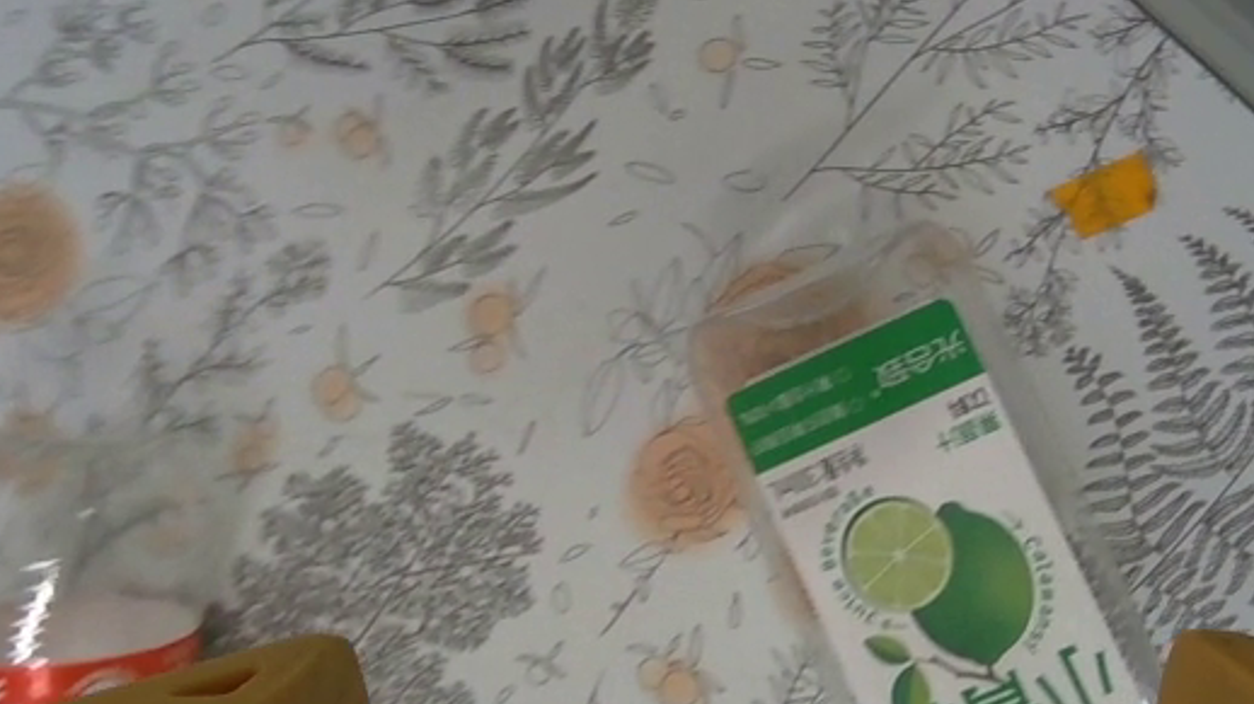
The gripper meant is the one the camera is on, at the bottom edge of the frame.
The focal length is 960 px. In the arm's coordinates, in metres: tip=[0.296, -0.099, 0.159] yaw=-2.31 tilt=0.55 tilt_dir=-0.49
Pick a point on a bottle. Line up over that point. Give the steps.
Bottle: pixel (988, 666)
Spot straight below the gripper: (836, 537)
Gap right in the picture ~ 0.030 m
Gap up in the picture ~ -0.025 m
Picture right, in the arm's axes = (cos(yaw), sin(yaw)) = (cos(-2.31), sin(-2.31)) = (-0.674, -0.739)
Picture up, in the arm's axes = (-sin(yaw), cos(yaw)) = (0.739, -0.674)
Move = gap right * picture right + gap up * picture up = 0.030 * (-0.674, -0.739) + (-0.025) * (0.739, -0.674) = (-0.039, -0.005) m
Goal = tip + move = (0.296, -0.099) + (-0.039, -0.005) = (0.257, -0.104) m
Length of the move = sqrt((-0.039)**2 + (-0.005)**2) = 0.039 m
Lined up before moving (within 0.02 m)? 0.039 >= 0.02, so no
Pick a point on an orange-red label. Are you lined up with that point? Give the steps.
Orange-red label: pixel (68, 676)
Spot straight below the gripper: (836, 537)
Gap right in the picture ~ -0.163 m
Gap up in the picture ~ -0.030 m
Picture right, in the arm's axes = (cos(yaw), sin(yaw)) = (cos(-2.31), sin(-2.31)) = (-0.674, -0.739)
Picture up, in the arm's axes = (-sin(yaw), cos(yaw)) = (0.739, -0.674)
Move = gap right * picture right + gap up * picture up = -0.163 * (-0.674, -0.739) + (-0.030) * (0.739, -0.674) = (0.088, 0.141) m
Goal = tip + move = (0.296, -0.099) + (0.088, 0.141) = (0.384, 0.042) m
Length of the move = sqrt(0.088**2 + 0.141**2) = 0.166 m
Lined up (within 0.02 m)? 0.166 >= 0.02, so no
